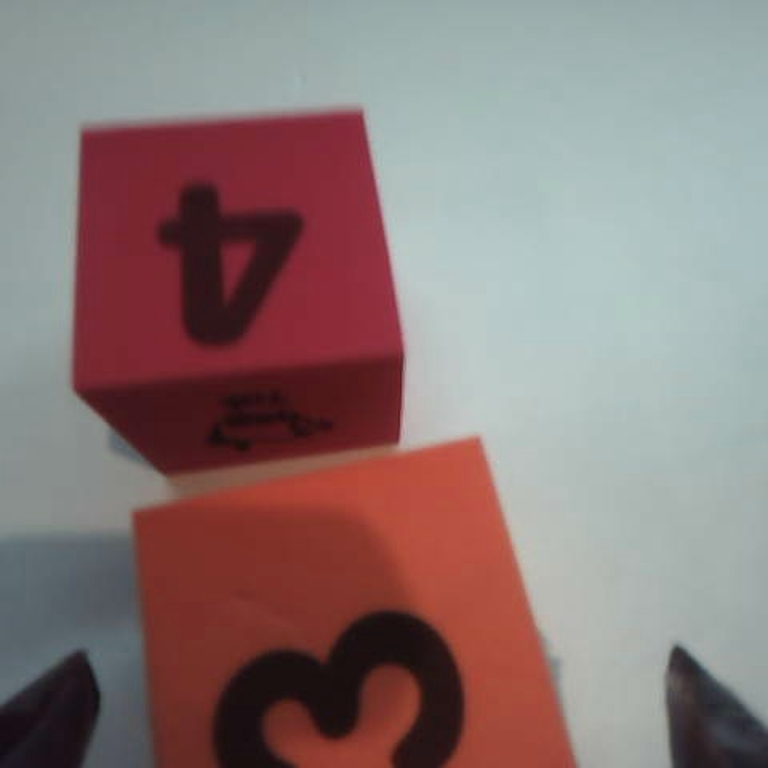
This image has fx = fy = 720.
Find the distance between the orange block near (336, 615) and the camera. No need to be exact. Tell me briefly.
10 centimeters or so.
